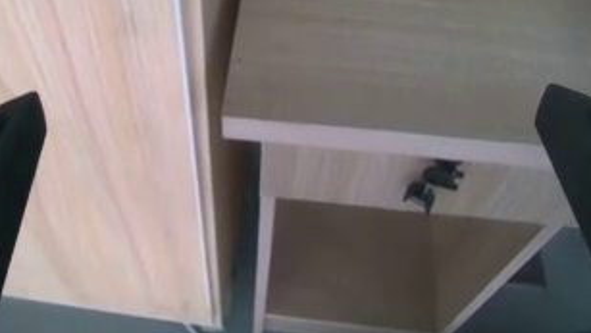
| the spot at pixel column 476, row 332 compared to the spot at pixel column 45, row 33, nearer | The spot at pixel column 45, row 33. |
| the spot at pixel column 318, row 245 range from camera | 1.064 metres. |
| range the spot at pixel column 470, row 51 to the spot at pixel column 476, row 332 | 0.755 metres. |
